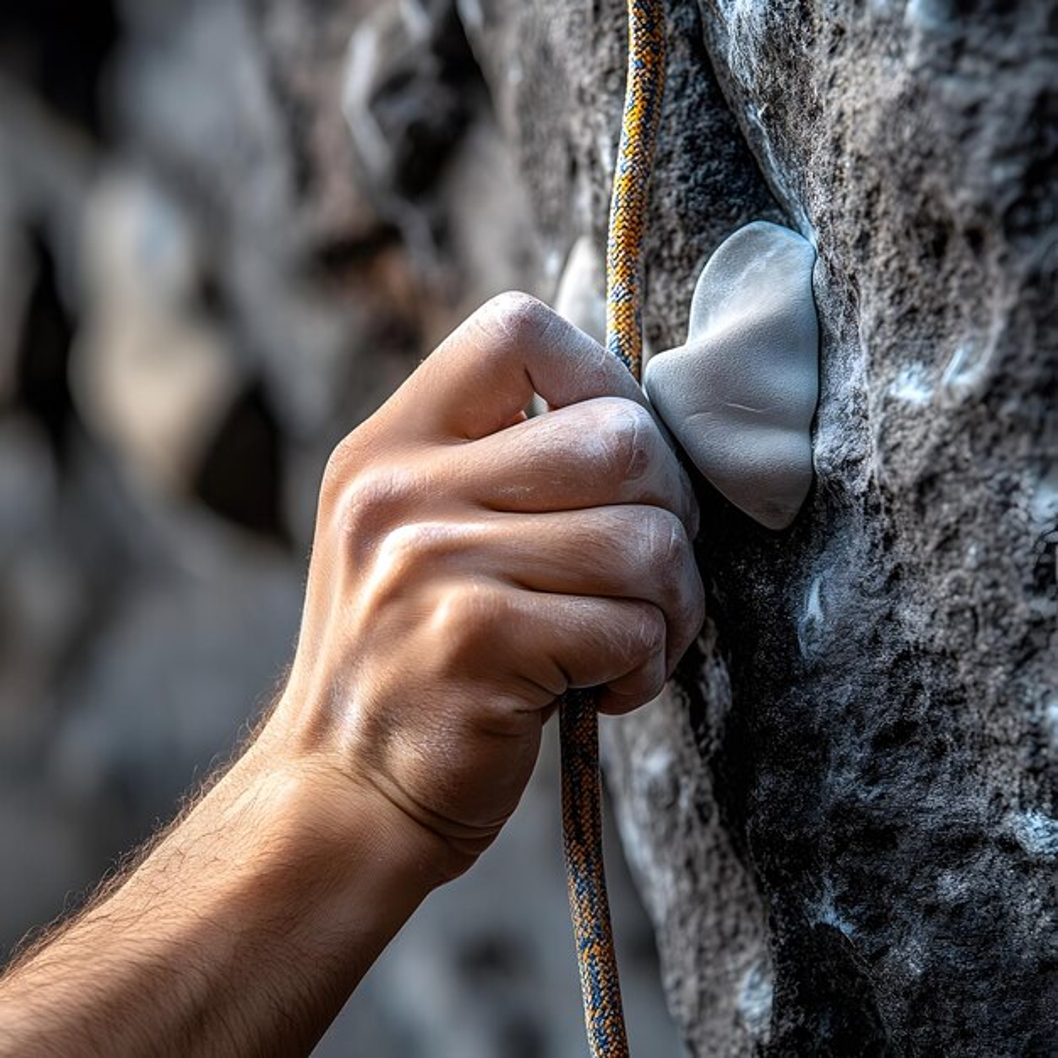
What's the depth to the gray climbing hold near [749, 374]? 45.1 cm
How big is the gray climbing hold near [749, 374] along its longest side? 7.3 cm
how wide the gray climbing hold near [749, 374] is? 4.2 cm
